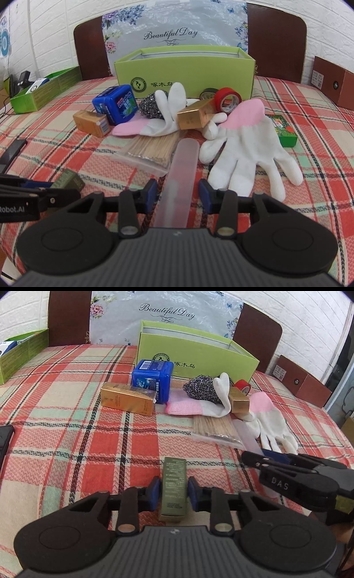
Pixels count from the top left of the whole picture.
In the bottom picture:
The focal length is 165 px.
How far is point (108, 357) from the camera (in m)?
0.34
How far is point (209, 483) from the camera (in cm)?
17.6
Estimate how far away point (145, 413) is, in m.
0.23
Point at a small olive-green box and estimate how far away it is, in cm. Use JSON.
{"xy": [174, 485], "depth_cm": 13.6}
